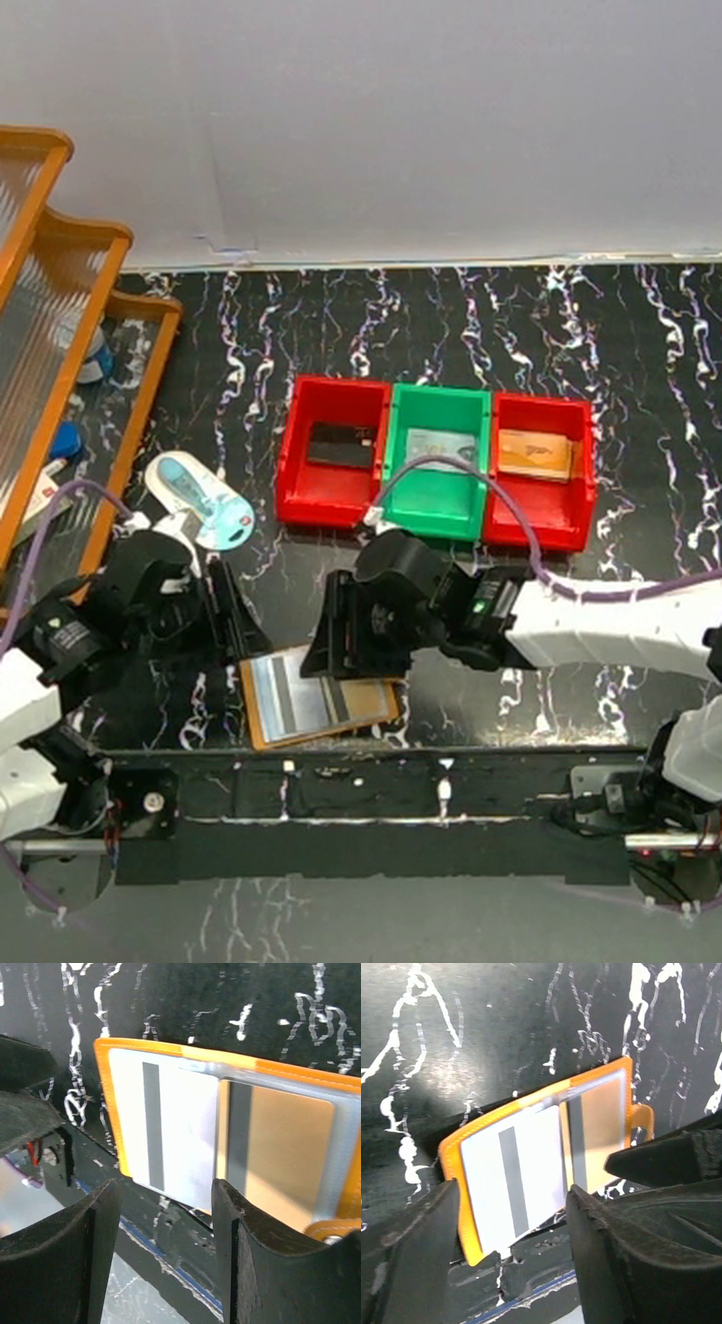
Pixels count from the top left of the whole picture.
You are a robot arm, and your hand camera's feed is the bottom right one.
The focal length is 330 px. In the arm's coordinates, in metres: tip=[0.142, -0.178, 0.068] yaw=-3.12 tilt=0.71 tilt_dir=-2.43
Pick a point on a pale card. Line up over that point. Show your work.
Pale card: pixel (518, 1171)
Where the gripper would land: (467, 1151)
Error right in the picture ≈ 0.035 m
Error up in the picture ≈ -0.025 m
Picture right, in the arm's axes = (cos(yaw), sin(yaw)) = (cos(-3.12), sin(-3.12)) = (-1.000, -0.022)
Picture up, in the arm's axes = (-sin(yaw), cos(yaw)) = (0.022, -1.000)
Move = error right × picture right + error up × picture up = 0.035 × (-1.000, -0.022) + (-0.025) × (0.022, -1.000) = (-0.036, 0.024) m
New position = tip + move = (0.142, -0.178) + (-0.036, 0.024) = (0.106, -0.154) m
Distance to move = √((-0.036)² + 0.024²) = 0.043 m
Lined up to begin with (within 0.02 m)? 0.043 ≥ 0.02, so no
